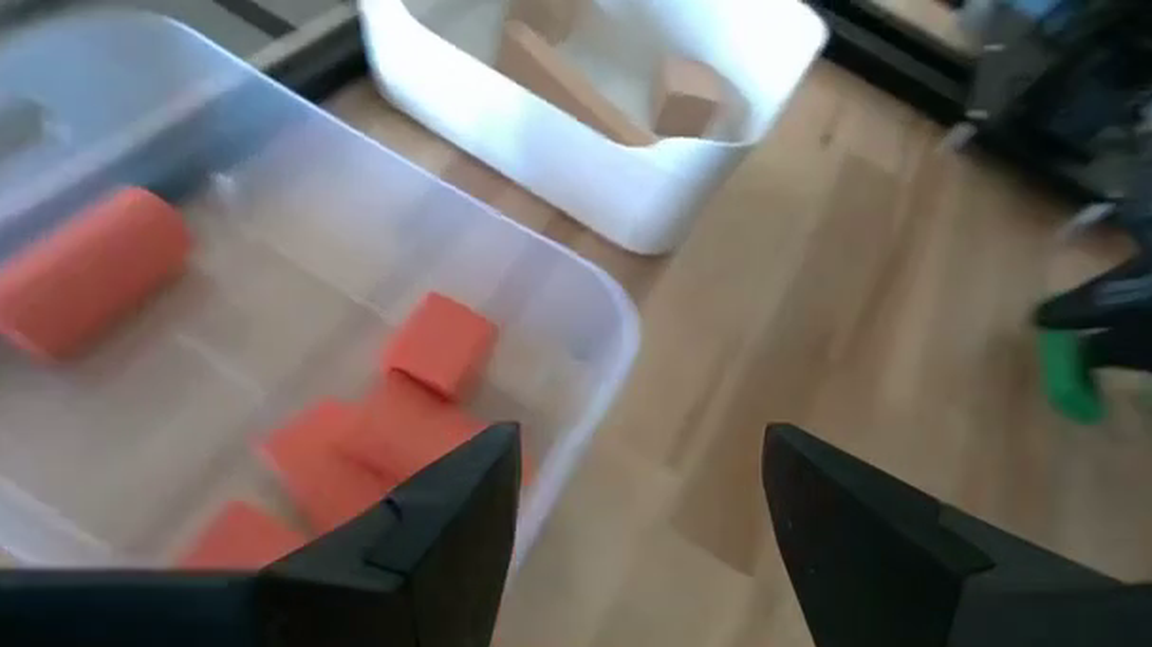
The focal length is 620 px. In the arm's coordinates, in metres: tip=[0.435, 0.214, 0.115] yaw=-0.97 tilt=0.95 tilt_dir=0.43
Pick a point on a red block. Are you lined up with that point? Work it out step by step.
Red block: pixel (243, 539)
Spot straight below the gripper: (542, 596)
Gap right in the image ≈ -0.088 m
Gap up in the image ≈ 0.002 m
Image right, in the arm's axes = (cos(yaw), sin(yaw)) = (cos(-0.97), sin(-0.97)) = (0.565, -0.825)
Image up, in the arm's axes = (-sin(yaw), cos(yaw)) = (0.825, 0.565)
Move = gap right × image right + gap up × image up = -0.088 × (0.565, -0.825) + 0.002 × (0.825, 0.565) = (-0.048, 0.074) m
Target = tip + move = (0.435, 0.214) + (-0.048, 0.074) = (0.387, 0.288) m
Distance to move = √((-0.048)² + 0.074²) = 0.088 m
Lined up (within 0.02 m)? 0.088 ≥ 0.02, so no
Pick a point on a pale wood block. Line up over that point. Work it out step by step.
Pale wood block: pixel (691, 88)
Spot straight below the gripper: (542, 596)
Gap right in the image ≈ 0.061 m
Gap up in the image ≈ 0.249 m
Image right, in the arm's axes = (cos(yaw), sin(yaw)) = (cos(-0.97), sin(-0.97)) = (0.565, -0.825)
Image up, in the arm's axes = (-sin(yaw), cos(yaw)) = (0.825, 0.565)
Move = gap right × image right + gap up × image up = 0.061 × (0.565, -0.825) + 0.249 × (0.825, 0.565) = (0.240, 0.090) m
Target = tip + move = (0.435, 0.214) + (0.240, 0.090) = (0.675, 0.304) m
Distance to move = √(0.240² + 0.090²) = 0.256 m
Lined up to begin with (within 0.02 m)? 0.256 ≥ 0.02, so no
